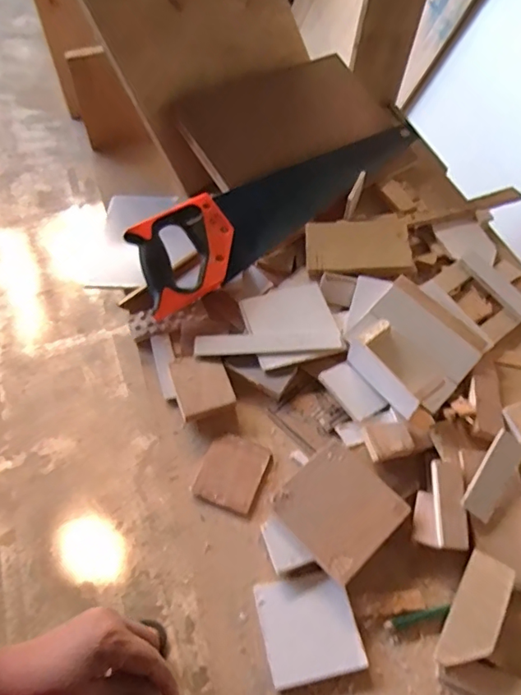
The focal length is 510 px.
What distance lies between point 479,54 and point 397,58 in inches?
19.25

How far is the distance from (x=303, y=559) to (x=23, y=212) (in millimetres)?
2096

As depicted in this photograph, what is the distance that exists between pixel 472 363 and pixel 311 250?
0.811ft

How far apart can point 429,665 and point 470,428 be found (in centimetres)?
23.2

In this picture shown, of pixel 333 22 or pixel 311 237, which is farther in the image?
pixel 333 22

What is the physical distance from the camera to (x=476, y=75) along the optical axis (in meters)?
1.21

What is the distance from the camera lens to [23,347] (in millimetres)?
1729

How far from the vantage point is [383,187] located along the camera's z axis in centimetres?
79.2

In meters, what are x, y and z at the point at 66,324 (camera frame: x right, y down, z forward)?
(-0.680, -0.082, 1.787)

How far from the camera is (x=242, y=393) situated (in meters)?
0.59

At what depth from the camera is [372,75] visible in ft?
2.87

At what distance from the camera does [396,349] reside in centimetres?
57.0

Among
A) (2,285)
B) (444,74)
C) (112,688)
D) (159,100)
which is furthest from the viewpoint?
(2,285)

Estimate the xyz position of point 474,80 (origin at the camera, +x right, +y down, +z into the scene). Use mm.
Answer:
(510, -637, 1216)

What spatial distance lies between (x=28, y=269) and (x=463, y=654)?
1.93 m

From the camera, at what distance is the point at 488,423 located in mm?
550

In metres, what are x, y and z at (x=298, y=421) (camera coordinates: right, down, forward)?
(0.043, 0.083, 0.574)

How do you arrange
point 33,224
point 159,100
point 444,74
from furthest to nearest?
point 33,224 → point 444,74 → point 159,100

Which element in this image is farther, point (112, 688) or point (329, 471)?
point (329, 471)

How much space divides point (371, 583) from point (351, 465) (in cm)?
11.0

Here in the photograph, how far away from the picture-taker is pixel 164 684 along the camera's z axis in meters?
0.40

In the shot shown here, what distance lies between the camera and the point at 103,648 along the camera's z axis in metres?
0.39

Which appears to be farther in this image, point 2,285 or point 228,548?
point 2,285
